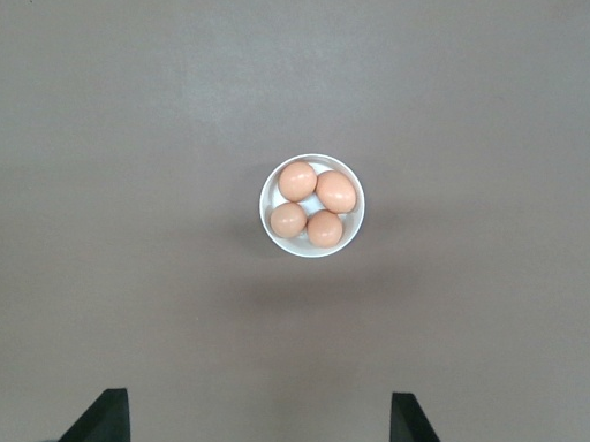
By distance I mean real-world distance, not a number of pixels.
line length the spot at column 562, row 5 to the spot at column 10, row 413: 876 mm.
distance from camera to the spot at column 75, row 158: 542 mm.
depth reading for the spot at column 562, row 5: 514 mm.
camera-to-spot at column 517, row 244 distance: 568 mm.
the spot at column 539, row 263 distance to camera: 573 mm.
